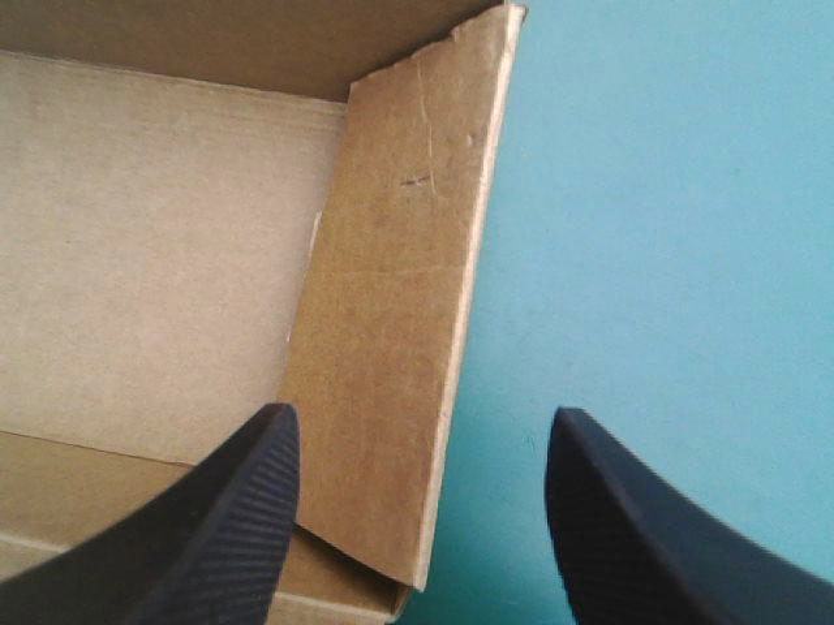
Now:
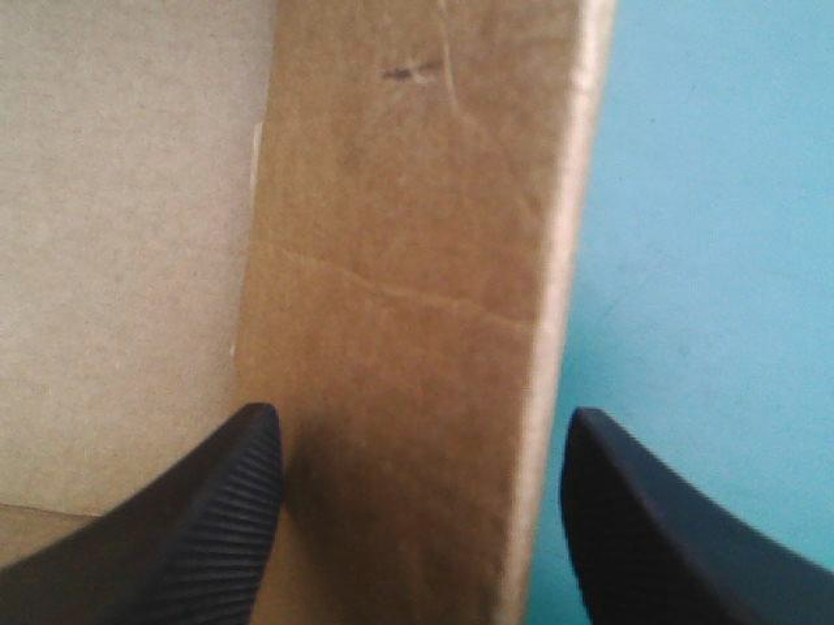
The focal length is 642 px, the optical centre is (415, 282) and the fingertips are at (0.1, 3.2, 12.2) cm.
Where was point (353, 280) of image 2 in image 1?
[378, 275]
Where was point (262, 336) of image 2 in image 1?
[314, 322]
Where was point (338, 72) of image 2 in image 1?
[375, 183]
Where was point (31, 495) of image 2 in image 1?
[141, 447]
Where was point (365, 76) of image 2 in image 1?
[390, 184]
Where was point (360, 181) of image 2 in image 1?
[385, 230]
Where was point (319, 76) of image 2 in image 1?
[363, 186]
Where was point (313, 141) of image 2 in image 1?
[357, 216]
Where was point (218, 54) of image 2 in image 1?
[302, 181]
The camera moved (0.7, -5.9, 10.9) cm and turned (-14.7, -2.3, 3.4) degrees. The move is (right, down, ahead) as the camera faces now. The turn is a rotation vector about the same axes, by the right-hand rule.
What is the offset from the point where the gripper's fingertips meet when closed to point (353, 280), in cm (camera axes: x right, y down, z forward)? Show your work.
Same point in image 1: (378, 275)
Lens distortion: small
With the camera's turn undone = (378, 275) rotated by (14.7, 2.3, -3.4) degrees = (398, 108)
Disparity in y = 108 - 280 = -172 px
Pixels from centre = 108 - 282 = -174 px
Depth = (focal length · move down - pixels from centre · move ahead) / disparity = (642 · (-5.9) - (-174) · 10.9) / (-172) = (-3787.8 - (-1896.6)) / (-172) = -1891.2 / (-172) = 11.0 cm
Right of the camera = (x - centre x) · depth / focal length = (353 - 415) · 11.0 / 642 = -1.1 cm
Down from the camera = (y - centre y) · depth / focal length = (280 - 282) · 11.0 / 642 = 0.0 cm
From the fingertips = (right, down, depth) - fingertips = (-1.1, 0.0, 11.0) - (0.1, 3.2, 12.2) = (-1.2, -3.2, -1.2) cm
If I closed now, would that point be between the fingertips? no
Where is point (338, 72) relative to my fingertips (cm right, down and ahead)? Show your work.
Same point in image 1: (375, 183)
Lens distortion: small
With the camera's turn undone = (375, 183) rotated by (14.7, 2.3, -3.4) degrees = (387, 6)
Disparity in y = 6 - 72 = -66 px
Pixels from centre = 6 - 282 = -276 px
Depth = (focal length · move down - pixels from centre · move ahead) / disparity = (642 · (-5.9) - (-276) · 10.9) / (-66) = (-3787.8 - (-3008.4)) / (-66) = -779.4 / (-66) = 11.8 cm
Right of the camera = (x - centre x) · depth / focal length = (338 - 415) · 11.8 / 642 = -1.4 cm
Down from the camera = (y - centre y) · depth / focal length = (72 - 282) · 11.8 / 642 = -3.9 cm
From the fingertips = (right, down, depth) - fingertips = (-1.4, -3.9, 11.8) - (0.1, 3.2, 12.2) = (-1.5, -7.1, -0.4) cm
If I closed now, would that point be between the fingertips? no
